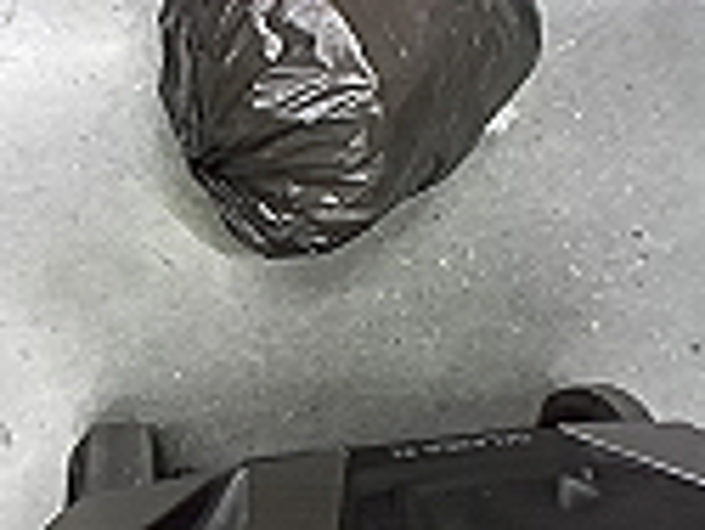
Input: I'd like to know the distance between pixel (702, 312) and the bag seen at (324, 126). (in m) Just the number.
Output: 0.853
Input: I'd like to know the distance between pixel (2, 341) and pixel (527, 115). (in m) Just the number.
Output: 0.692
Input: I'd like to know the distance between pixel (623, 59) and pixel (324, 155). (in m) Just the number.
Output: 0.673
